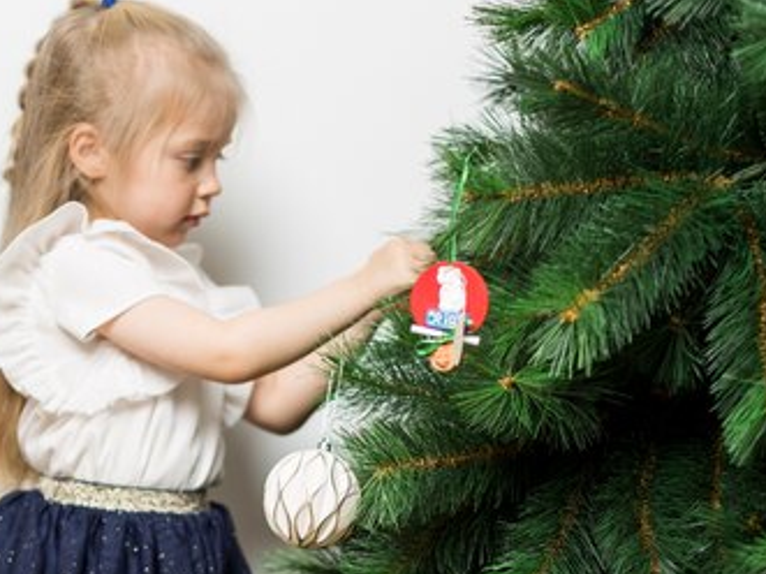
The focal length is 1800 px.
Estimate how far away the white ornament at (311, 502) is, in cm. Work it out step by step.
Endpoints: (316, 446), (316, 548)
Physical size ≈ 6.5 cm
Size in the image = 548 - 446 = 102 px
Distance from the camera = focal length · physical size / size in the image = 1800 · 6.5 / 102 = 114.7 cm
